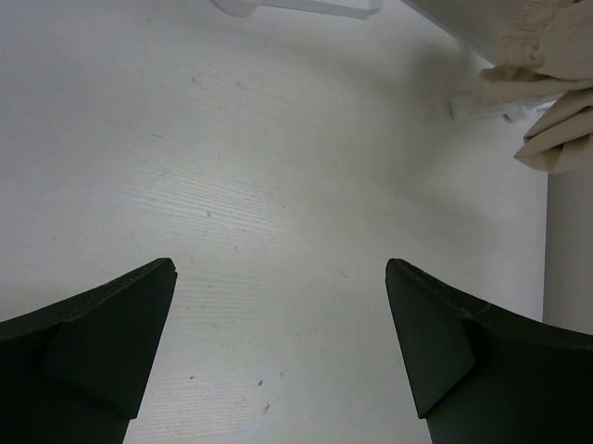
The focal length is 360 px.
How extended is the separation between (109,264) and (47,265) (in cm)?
4.1

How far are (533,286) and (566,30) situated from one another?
0.453 metres

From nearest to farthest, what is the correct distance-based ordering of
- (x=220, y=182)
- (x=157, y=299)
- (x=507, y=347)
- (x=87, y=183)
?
(x=507, y=347) → (x=157, y=299) → (x=87, y=183) → (x=220, y=182)

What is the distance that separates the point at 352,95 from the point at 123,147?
262 mm

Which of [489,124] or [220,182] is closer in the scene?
[220,182]

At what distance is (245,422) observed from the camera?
1.121 ft

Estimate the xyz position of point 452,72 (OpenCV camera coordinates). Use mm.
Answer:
(228, -230, 533)

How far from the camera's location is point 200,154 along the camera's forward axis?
33.0 cm

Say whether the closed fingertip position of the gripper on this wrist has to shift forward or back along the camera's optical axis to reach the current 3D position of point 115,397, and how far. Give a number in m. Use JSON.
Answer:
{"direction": "back", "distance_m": 0.048}

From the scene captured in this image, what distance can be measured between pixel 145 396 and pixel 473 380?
29.1 cm

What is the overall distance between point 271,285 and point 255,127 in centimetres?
15.9

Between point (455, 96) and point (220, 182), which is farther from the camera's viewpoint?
point (455, 96)

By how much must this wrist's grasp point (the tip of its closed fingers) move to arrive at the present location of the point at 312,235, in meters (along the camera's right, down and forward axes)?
(0.021, -0.007, 0.242)

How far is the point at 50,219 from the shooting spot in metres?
0.268

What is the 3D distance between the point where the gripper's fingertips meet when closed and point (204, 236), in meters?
0.196

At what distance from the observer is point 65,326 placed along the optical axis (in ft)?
0.265

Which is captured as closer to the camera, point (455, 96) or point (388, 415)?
point (388, 415)

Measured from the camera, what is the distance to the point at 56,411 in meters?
0.077

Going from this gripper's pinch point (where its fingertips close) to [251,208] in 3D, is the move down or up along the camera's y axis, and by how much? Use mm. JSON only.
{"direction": "up", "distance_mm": 34}

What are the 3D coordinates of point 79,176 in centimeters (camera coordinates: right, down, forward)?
(-17.1, -4.0, 27.9)

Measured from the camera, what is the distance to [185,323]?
0.316 meters

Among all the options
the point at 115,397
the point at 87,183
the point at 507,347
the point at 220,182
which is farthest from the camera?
the point at 220,182

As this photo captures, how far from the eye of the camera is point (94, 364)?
92 mm

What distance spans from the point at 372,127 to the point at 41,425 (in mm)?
430

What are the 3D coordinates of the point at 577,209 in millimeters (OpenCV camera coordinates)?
(523, -33, 672)

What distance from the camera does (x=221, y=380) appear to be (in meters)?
0.332

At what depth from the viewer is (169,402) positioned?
1.006ft
